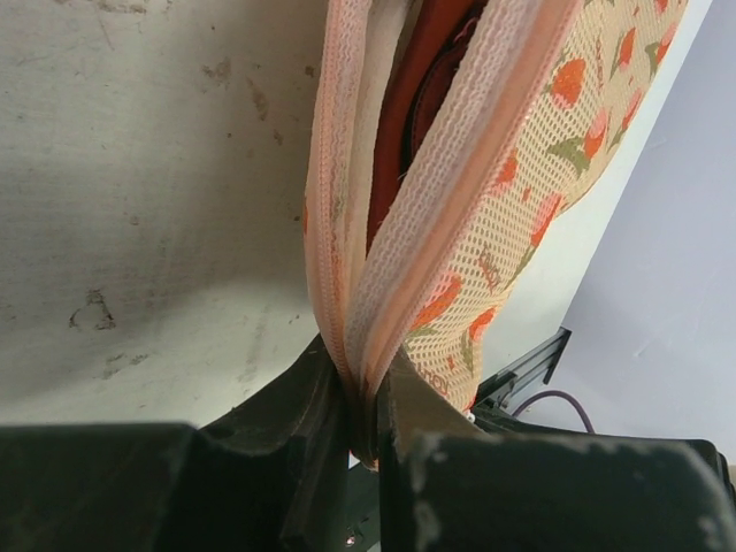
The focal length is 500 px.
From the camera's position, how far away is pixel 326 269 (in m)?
0.104

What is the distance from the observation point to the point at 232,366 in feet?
0.620

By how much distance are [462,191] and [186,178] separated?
8.4cm

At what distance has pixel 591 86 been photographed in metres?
0.197

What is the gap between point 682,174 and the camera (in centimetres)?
61.5

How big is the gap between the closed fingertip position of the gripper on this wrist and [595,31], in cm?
14.4

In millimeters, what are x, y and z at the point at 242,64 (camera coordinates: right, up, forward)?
(-34, 58, 137)

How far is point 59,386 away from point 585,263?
1.980 ft

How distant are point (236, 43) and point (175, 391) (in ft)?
0.370

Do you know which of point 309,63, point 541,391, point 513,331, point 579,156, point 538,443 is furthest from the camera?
point 541,391

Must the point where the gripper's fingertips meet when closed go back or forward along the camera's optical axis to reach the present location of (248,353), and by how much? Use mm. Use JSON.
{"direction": "forward", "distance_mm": 44}

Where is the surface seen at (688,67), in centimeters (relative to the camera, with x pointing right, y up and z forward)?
(39.4, 25.6, 59.9)

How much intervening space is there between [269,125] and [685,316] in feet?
2.162

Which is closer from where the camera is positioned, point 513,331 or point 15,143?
point 15,143

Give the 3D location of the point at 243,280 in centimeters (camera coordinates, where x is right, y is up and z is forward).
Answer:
(-4.3, -0.1, 17.3)

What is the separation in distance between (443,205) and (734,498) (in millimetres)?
211

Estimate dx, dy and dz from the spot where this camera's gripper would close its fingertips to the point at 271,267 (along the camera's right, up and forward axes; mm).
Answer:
(-33, 22, 32)

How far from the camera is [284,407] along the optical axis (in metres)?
0.086

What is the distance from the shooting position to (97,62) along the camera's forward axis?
110 millimetres

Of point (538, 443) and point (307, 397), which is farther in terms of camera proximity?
point (307, 397)

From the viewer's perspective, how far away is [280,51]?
0.144 m

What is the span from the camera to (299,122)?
16.2 cm

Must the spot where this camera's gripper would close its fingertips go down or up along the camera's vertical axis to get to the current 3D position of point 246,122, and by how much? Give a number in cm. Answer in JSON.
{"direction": "up", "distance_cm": 6.4}

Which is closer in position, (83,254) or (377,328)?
(377,328)

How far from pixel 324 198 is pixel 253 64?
61 millimetres

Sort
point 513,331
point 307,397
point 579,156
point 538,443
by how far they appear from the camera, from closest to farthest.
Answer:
point 538,443 → point 307,397 → point 579,156 → point 513,331

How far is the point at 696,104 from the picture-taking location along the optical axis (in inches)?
23.57
